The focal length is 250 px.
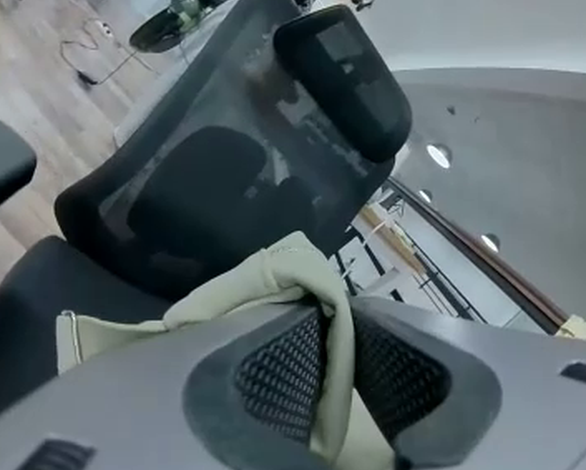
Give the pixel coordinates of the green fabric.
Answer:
(331, 387)

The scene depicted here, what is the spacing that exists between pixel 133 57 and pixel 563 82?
3.524 m

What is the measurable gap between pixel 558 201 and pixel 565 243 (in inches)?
38.61

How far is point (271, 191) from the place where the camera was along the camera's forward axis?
45.0 cm

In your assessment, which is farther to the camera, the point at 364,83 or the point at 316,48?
the point at 364,83

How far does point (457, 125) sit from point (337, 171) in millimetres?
4761

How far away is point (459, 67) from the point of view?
149.4 cm

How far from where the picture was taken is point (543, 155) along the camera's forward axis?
230.6cm

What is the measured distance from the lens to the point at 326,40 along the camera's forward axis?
1.103ft

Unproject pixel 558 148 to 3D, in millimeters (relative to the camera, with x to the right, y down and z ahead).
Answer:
(3405, -921, 2001)

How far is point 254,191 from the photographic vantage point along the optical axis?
0.436 metres

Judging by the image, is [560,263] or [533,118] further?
[560,263]

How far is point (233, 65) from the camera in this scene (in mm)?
341

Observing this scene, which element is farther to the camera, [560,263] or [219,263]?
[560,263]

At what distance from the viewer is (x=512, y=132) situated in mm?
2601

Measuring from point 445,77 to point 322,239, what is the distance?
233.5cm

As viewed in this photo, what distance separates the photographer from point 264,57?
14.06 inches

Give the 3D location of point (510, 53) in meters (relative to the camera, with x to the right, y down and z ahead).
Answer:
(1.637, -1.310, 1.117)
